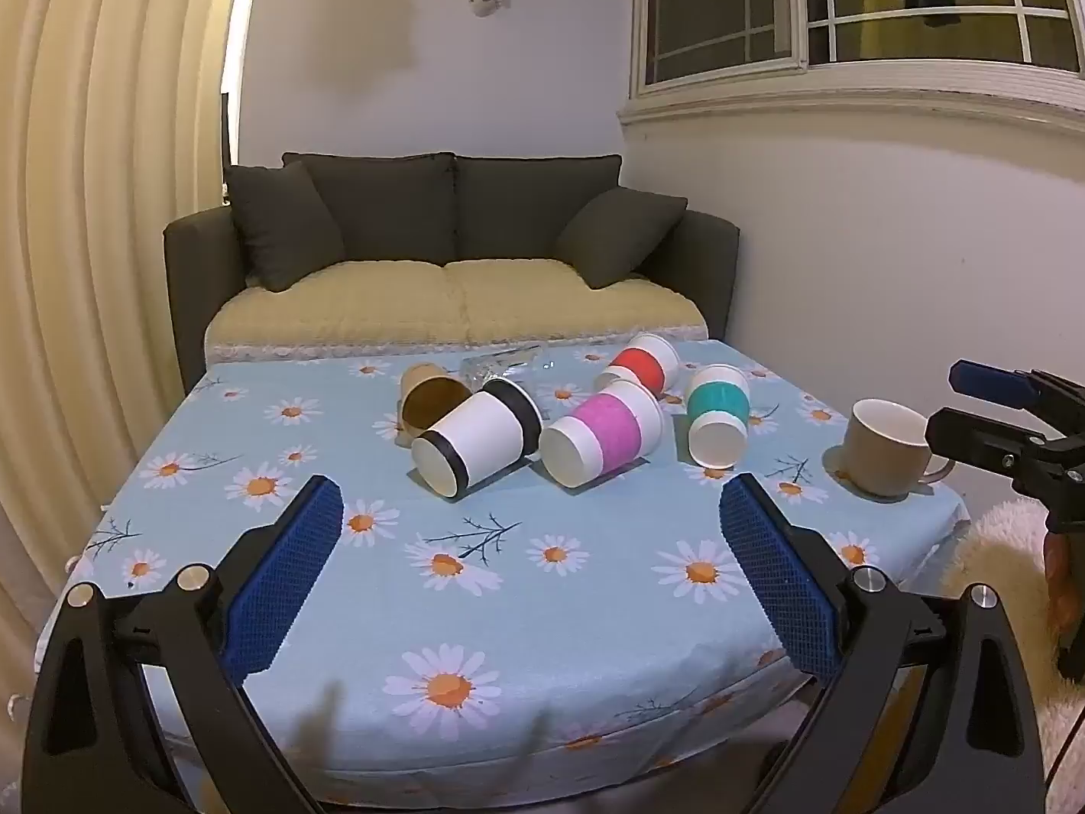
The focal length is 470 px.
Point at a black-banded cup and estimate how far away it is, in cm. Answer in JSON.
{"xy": [475, 442], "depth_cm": 35.1}
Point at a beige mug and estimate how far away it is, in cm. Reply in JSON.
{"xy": [885, 447], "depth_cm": 32.4}
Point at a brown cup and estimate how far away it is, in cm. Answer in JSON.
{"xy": [431, 400], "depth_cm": 42.7}
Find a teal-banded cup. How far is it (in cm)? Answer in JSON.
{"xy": [717, 415], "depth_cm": 39.3}
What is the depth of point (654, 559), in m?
0.300
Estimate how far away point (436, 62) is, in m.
1.339
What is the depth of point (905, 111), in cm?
55.8
